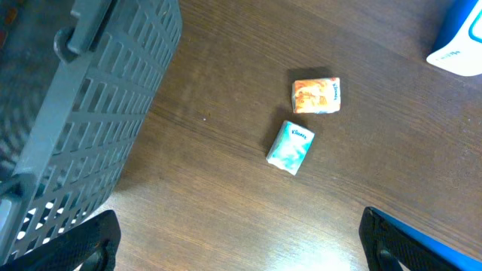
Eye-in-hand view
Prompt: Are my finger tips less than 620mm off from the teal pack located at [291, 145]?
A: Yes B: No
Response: A

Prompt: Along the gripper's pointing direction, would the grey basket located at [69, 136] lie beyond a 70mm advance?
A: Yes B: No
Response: A

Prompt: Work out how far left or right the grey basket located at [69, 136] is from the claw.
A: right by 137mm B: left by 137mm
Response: B

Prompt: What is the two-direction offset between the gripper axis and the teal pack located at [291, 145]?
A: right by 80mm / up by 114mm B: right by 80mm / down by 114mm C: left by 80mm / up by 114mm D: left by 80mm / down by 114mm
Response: B

